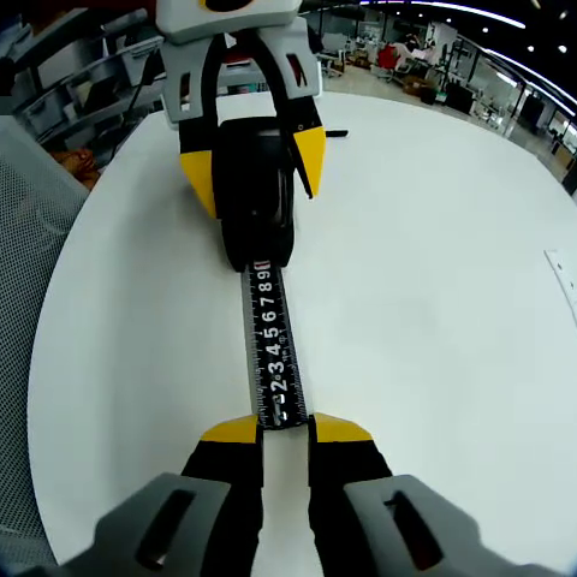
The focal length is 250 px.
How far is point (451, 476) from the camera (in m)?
0.103
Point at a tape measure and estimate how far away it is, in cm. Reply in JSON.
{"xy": [273, 360], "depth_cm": 13.1}
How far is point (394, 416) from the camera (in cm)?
12.5
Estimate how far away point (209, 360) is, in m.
0.139
